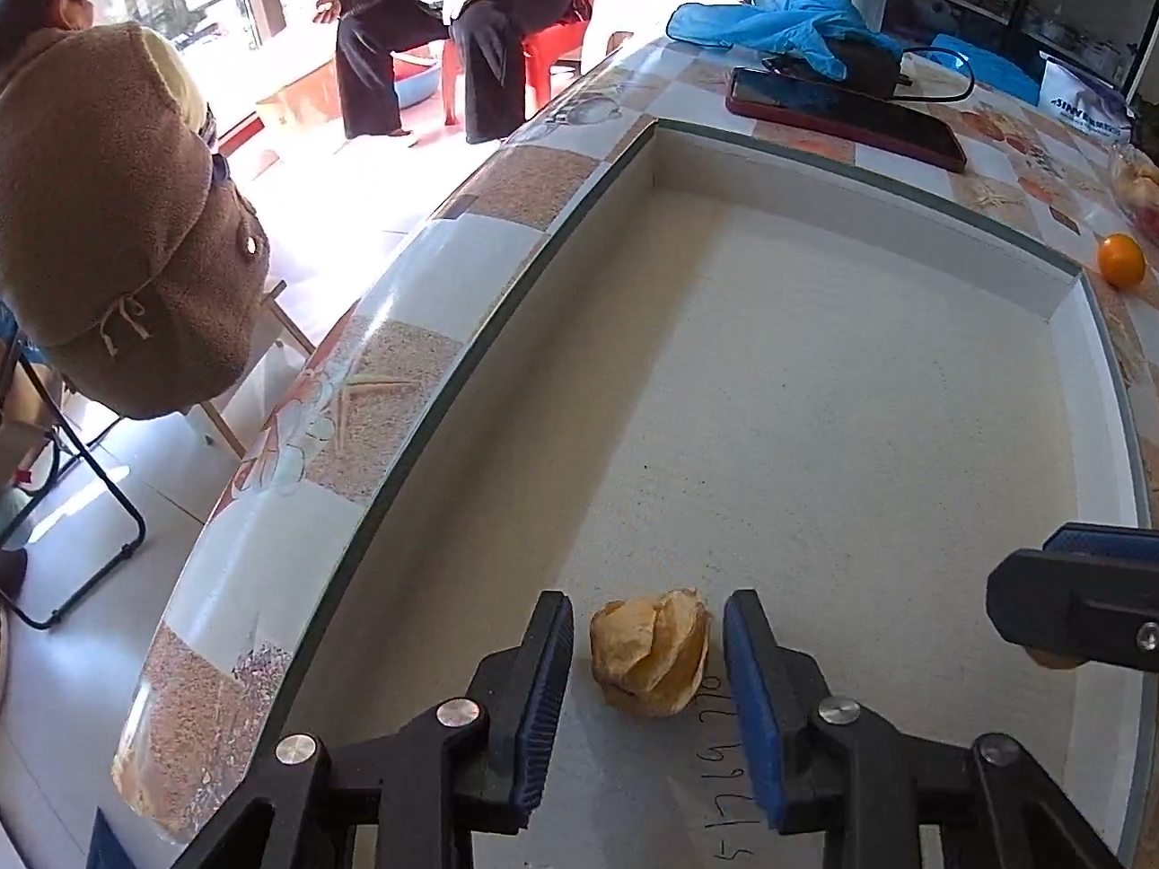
The distance from the phone at (844,119) to the table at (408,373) is 11.6 inches.
The depth of the table is 6.6 inches.
From the look of it, the blue cloth is 11.8 inches from the camera.
To grasp the papery husked fruit, the gripper must open about 1.0 inches.
Of the large white tray and the phone, the more remote from the camera is the phone.
